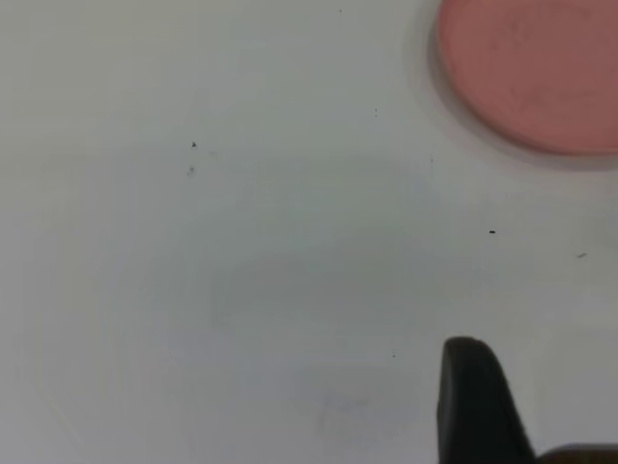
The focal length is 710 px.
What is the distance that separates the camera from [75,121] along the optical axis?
498mm

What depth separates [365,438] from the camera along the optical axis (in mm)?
404

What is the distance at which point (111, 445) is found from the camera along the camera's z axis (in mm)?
403

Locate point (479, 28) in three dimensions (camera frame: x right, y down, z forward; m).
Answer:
(0.126, -0.151, 0.529)

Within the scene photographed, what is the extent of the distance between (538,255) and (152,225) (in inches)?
9.72

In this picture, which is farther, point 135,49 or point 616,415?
point 135,49

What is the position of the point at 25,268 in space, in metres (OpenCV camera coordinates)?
(-0.177, 0.023, 0.450)

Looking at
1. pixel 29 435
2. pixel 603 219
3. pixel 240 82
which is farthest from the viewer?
pixel 240 82

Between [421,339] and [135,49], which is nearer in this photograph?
[421,339]

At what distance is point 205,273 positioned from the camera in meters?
0.45

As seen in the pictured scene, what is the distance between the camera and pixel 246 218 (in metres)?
0.46

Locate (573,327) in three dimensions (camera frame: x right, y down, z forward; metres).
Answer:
(0.159, 0.057, 0.431)

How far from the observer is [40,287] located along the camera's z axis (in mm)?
445

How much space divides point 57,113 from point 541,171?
0.33 meters

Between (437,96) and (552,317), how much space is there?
0.17m

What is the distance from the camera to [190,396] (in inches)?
16.31

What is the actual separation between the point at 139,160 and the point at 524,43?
0.949 ft

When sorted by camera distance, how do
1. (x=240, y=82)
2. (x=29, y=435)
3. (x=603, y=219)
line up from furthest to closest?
1. (x=240, y=82)
2. (x=603, y=219)
3. (x=29, y=435)

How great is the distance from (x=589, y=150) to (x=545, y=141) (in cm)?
2.9

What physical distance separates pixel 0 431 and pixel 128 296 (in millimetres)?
101

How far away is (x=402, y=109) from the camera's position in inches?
19.75

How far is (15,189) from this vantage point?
1.559 feet

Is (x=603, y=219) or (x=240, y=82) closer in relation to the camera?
(x=603, y=219)
